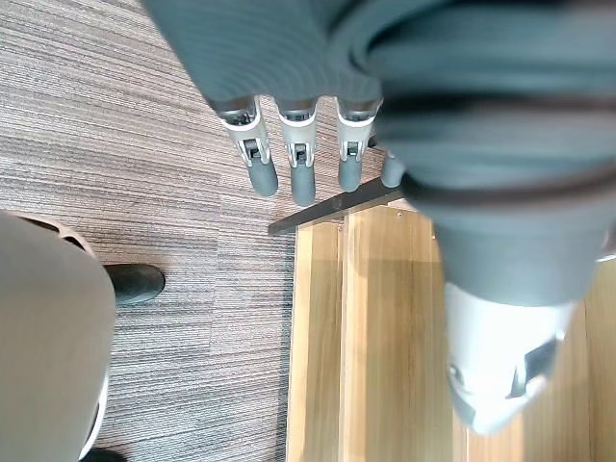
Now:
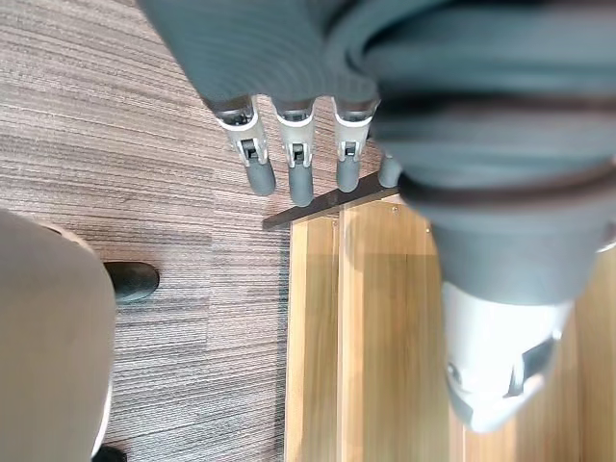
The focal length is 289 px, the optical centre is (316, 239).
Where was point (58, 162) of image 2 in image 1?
[69, 165]
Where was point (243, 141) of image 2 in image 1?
[245, 141]
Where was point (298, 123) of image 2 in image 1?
[301, 123]
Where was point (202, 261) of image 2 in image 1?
[207, 265]
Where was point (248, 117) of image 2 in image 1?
[251, 117]
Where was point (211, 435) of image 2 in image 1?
[212, 442]
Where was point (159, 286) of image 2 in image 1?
[164, 289]
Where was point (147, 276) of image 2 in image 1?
[153, 279]
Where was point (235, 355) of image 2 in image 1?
[238, 361]
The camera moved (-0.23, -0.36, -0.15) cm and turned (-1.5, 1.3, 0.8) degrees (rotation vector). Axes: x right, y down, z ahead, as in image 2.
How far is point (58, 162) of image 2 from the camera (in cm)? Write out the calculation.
Match in image 1: (69, 165)
Lens distortion: small
Corrected for the turn = (69, 165) rotated by (1.5, -1.3, -0.8) degrees = (55, 159)
Shift in x = 55 - 58 = -3 px, too small to triangulate
Estimated depth ~ 44.9 cm
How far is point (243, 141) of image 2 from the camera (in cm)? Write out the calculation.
Match in image 1: (245, 141)
Lens distortion: small
Corrected for the turn = (245, 141) rotated by (1.5, -1.3, -0.8) degrees = (236, 133)
Shift in y = 133 - 141 = -8 px, too small to triangulate
Estimated depth ~ 13.9 cm
